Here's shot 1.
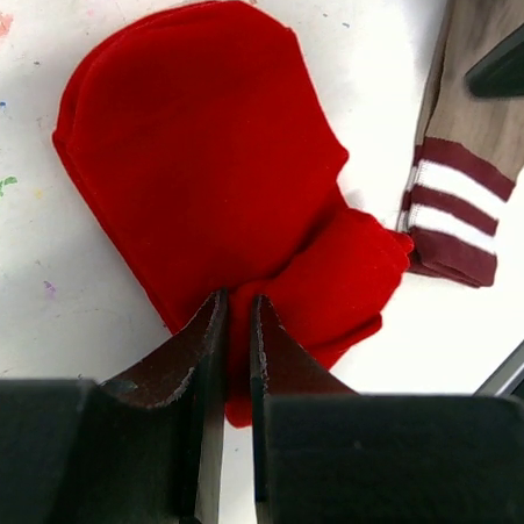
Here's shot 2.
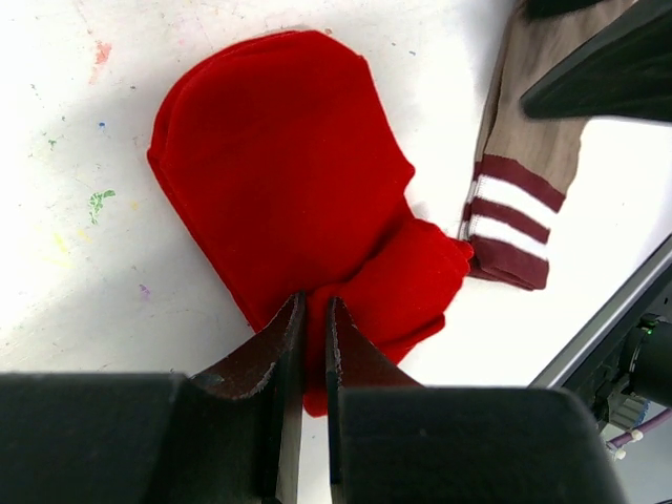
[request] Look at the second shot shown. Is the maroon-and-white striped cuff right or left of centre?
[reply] right
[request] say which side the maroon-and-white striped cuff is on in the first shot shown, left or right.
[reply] right
